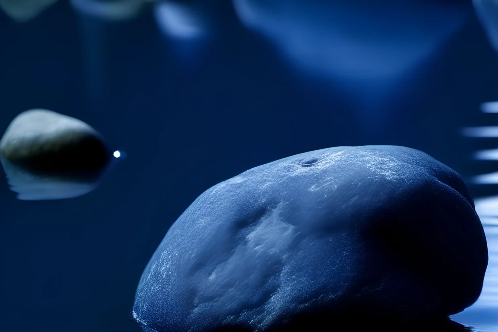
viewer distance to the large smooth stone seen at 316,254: 759 millimeters
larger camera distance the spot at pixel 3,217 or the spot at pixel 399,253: the spot at pixel 3,217
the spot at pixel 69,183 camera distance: 944 millimeters
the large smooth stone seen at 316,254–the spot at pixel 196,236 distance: 55 millimeters
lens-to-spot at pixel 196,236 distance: 779 millimeters
